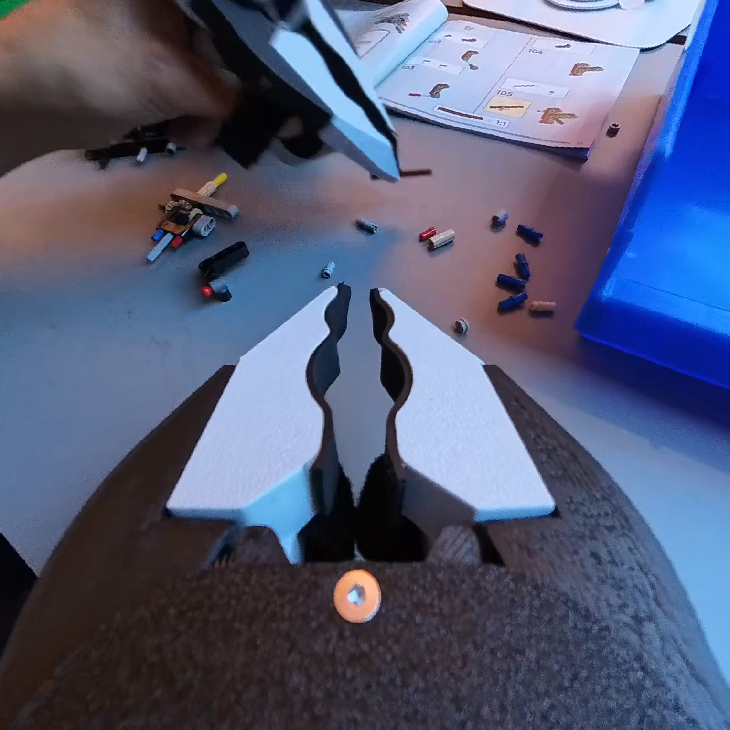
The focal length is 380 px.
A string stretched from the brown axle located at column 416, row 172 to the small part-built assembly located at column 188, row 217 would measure 166 mm.
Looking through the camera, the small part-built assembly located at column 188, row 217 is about 256 mm away.
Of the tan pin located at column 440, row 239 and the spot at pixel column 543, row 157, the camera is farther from the spot at pixel column 543, row 157.
